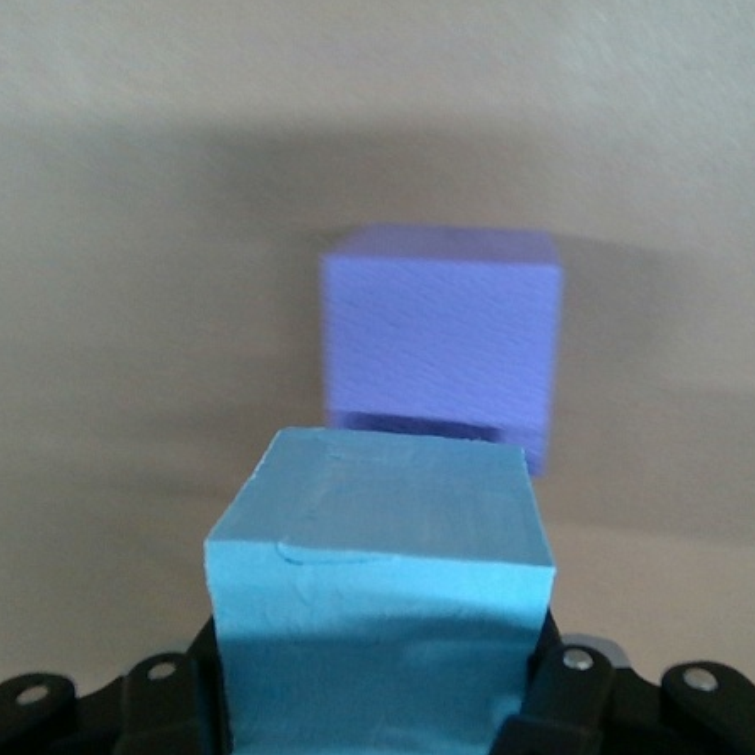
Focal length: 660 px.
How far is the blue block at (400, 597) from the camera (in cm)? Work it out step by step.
True size: about 5.9 cm
Opposite edges: (211, 596), (547, 599)
Size in pixels = sqrt((547 - 211)^2 + (599 - 596)^2) = 336 px
Depth = focal length * true size / size in pixels = 660 * 5.9 / 336 = 11.6 cm
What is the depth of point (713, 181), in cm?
20.7
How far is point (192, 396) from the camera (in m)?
0.257
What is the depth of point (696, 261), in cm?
21.6
